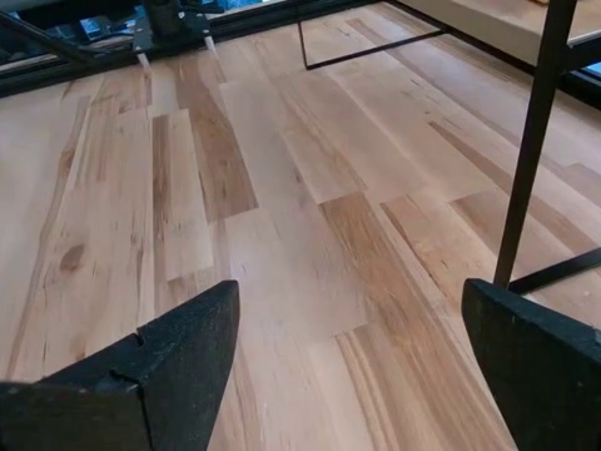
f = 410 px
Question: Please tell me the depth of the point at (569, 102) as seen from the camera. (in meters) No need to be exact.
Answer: 0.38 m.

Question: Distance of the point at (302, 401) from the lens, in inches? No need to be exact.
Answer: 8 in.

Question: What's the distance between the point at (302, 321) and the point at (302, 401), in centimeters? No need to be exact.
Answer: 5 cm.

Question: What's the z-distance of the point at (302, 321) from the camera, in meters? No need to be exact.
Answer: 0.25 m.

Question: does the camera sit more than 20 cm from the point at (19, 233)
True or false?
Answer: True.

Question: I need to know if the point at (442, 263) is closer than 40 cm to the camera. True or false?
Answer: True.

